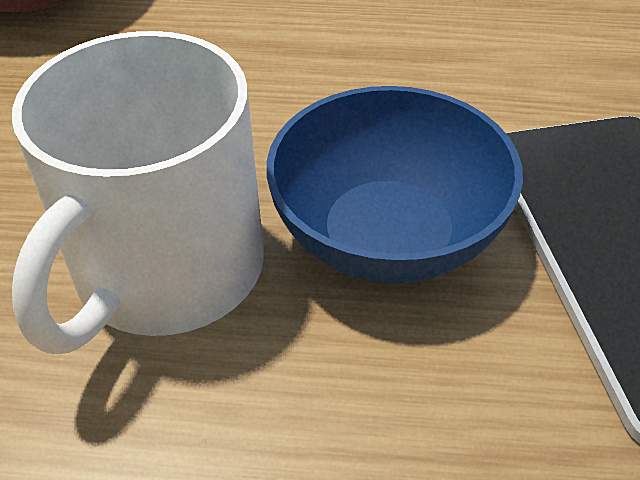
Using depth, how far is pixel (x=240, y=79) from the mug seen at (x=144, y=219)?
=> 58mm
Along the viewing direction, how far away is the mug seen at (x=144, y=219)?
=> 254mm
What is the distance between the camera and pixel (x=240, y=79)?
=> 271mm
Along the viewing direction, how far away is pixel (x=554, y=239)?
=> 319mm
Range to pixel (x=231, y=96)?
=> 288mm
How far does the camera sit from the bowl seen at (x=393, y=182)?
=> 348mm
